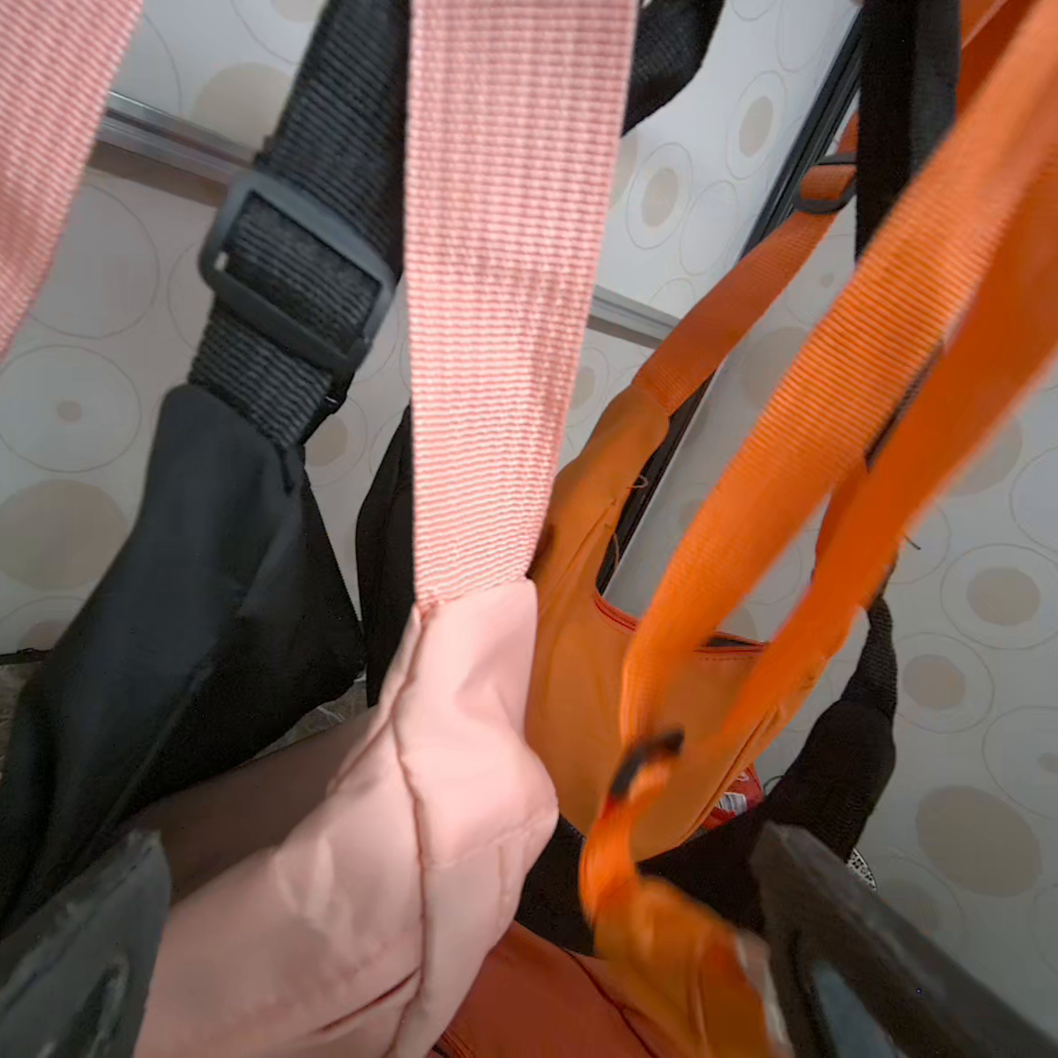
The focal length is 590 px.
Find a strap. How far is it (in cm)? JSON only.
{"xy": [517, 68], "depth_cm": 9.1}
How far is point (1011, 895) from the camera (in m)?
0.619
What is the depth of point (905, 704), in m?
0.693
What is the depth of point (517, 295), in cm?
10.5
